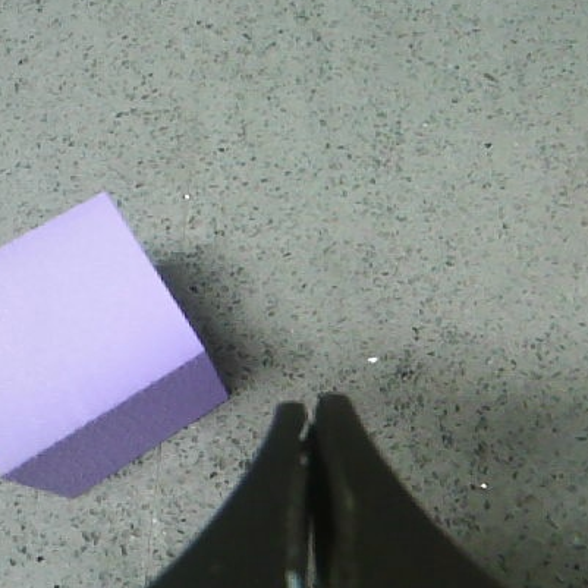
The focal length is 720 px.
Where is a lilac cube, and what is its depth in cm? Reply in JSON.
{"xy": [62, 340], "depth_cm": 19.8}
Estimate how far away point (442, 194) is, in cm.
28.3
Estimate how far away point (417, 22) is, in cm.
31.7
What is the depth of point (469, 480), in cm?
24.1
